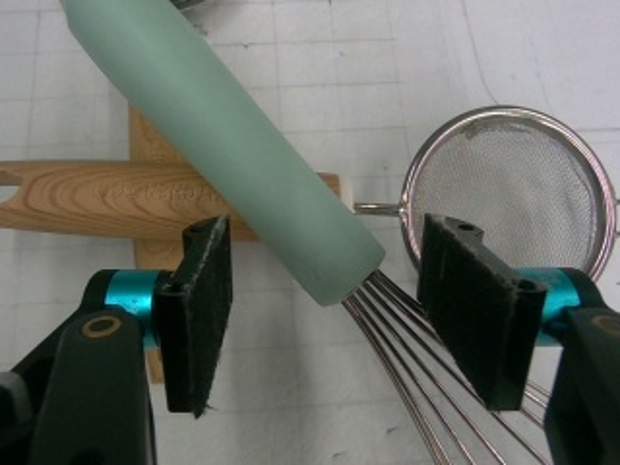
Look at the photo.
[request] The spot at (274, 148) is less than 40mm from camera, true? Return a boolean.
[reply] false
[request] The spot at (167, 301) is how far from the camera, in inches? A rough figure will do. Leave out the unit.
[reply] 3
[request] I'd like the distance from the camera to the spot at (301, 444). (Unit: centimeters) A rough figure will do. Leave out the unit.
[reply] 14
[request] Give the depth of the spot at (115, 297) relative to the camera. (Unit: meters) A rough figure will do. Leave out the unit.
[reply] 0.07
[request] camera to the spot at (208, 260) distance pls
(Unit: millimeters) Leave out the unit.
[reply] 80
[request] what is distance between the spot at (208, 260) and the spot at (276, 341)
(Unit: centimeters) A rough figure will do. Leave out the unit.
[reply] 7
